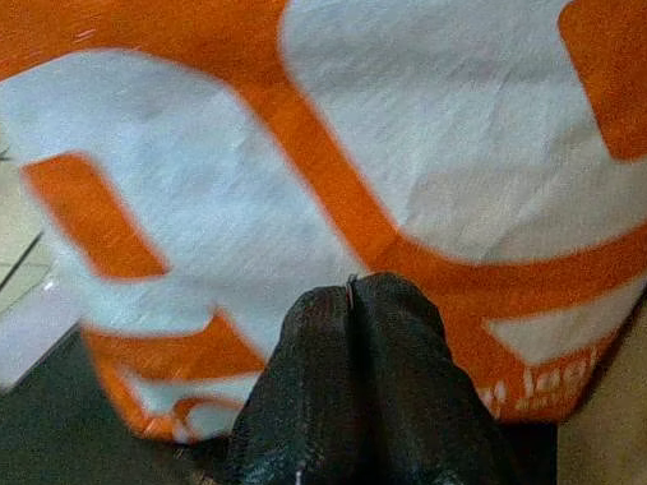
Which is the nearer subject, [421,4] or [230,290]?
[421,4]

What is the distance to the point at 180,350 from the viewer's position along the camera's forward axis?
0.749ft

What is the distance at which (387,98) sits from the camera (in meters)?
0.151

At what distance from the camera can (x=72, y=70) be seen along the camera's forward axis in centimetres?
16.0

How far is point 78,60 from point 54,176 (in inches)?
1.98

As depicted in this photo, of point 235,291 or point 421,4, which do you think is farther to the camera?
point 235,291

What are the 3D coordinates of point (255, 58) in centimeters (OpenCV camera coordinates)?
(-2.0, -5.3, 14.8)

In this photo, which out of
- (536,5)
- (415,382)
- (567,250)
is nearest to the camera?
(415,382)

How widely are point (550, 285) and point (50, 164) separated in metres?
0.191

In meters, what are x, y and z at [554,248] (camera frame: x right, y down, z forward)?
(0.081, 0.002, 0.184)

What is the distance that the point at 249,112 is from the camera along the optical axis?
6.22 inches

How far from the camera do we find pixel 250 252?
7.38 inches

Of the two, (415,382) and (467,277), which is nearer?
(415,382)

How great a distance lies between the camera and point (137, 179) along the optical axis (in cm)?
17.8

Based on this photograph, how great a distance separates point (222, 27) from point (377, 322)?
0.105 metres

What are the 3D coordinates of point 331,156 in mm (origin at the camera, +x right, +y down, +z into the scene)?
(2, -27, 164)

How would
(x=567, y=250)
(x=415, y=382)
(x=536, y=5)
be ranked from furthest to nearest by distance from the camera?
(x=567, y=250)
(x=536, y=5)
(x=415, y=382)

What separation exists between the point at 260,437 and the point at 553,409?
240 millimetres

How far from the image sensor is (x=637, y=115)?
155mm

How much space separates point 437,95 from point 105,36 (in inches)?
3.91

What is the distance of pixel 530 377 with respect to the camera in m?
0.234

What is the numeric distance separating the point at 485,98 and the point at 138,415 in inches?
9.47

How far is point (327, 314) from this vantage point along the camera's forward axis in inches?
3.13
